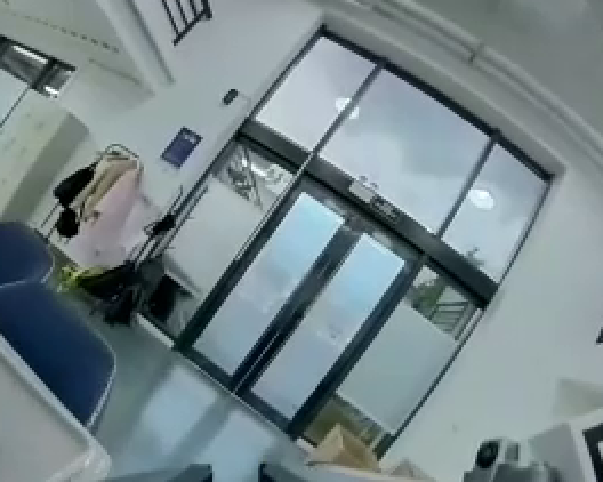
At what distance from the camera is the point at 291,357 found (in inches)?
132.15

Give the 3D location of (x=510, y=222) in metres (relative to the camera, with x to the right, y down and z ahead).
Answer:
(2.306, -0.255, 3.739)

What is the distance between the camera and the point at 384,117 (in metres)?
3.932

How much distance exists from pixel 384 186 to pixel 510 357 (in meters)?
2.154

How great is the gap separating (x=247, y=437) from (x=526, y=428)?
281.5 centimetres

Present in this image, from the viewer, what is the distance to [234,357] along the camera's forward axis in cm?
331.1

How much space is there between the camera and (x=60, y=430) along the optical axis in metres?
0.331

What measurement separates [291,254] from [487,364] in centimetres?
225.7

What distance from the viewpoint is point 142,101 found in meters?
3.641

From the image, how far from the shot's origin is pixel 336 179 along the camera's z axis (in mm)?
3743

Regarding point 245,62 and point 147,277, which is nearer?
point 147,277

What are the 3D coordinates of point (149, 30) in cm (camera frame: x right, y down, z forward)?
(-139.1, -214.1, 306.2)

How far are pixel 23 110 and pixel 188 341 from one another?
128.25 inches

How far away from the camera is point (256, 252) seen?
354.4 cm

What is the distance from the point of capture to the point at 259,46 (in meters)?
3.814

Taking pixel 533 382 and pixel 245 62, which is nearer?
pixel 533 382

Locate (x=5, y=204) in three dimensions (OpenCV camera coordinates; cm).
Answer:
(-305.6, -51.6, 289.5)

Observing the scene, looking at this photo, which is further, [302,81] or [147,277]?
[302,81]

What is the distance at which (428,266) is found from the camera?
3.614 m

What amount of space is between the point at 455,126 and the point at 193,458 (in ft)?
13.678

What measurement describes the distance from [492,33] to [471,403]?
3700 mm
